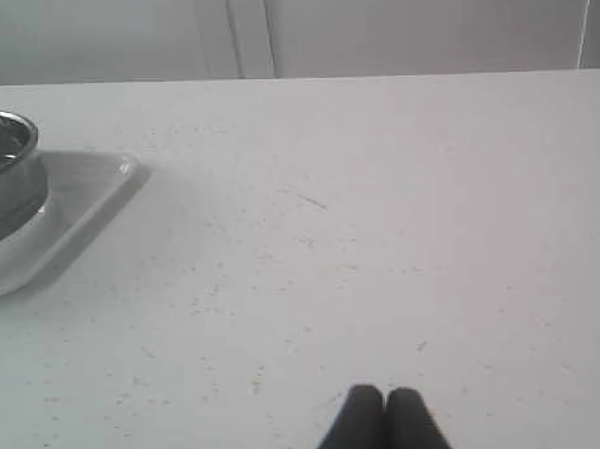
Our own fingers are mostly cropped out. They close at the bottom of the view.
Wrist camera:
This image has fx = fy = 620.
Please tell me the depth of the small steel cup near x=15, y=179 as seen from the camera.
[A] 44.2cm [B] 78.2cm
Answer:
A
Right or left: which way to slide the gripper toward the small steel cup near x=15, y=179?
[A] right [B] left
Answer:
B
